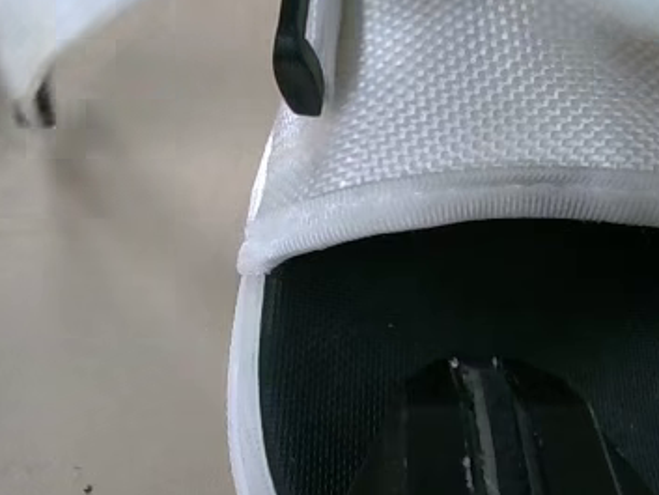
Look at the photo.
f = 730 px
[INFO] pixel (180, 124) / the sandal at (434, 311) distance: 7 centimetres
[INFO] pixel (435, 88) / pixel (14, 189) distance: 8 centimetres
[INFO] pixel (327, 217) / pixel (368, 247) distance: 1 centimetre
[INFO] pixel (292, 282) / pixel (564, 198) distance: 4 centimetres
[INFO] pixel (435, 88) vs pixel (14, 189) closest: pixel (435, 88)
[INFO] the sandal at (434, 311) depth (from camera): 10 centimetres
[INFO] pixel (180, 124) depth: 14 centimetres
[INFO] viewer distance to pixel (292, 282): 10 centimetres
